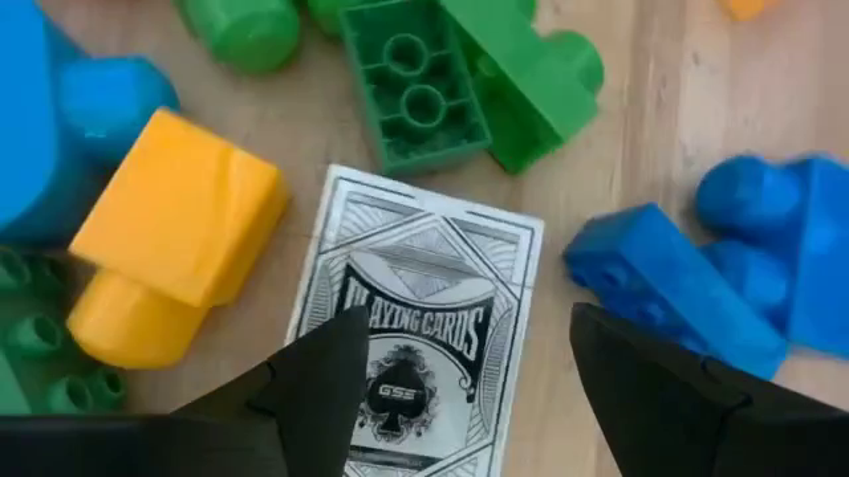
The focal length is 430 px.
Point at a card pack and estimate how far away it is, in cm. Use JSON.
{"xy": [418, 333], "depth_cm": 11.8}
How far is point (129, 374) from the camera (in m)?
0.113
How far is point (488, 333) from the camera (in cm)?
12.4
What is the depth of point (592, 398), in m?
0.095
